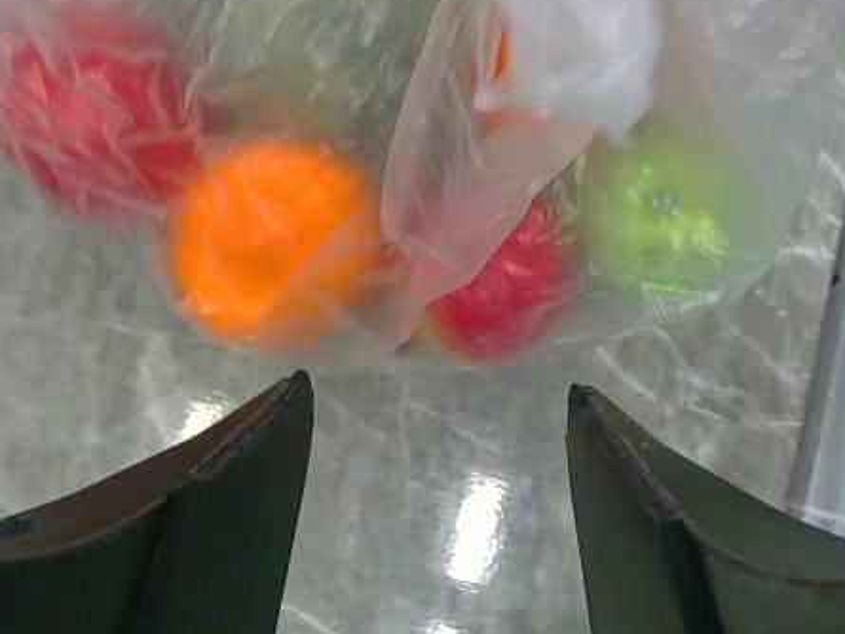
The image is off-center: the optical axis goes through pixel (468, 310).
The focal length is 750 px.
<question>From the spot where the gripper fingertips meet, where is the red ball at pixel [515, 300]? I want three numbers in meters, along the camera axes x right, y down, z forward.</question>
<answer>(0.024, -0.021, 0.130)</answer>
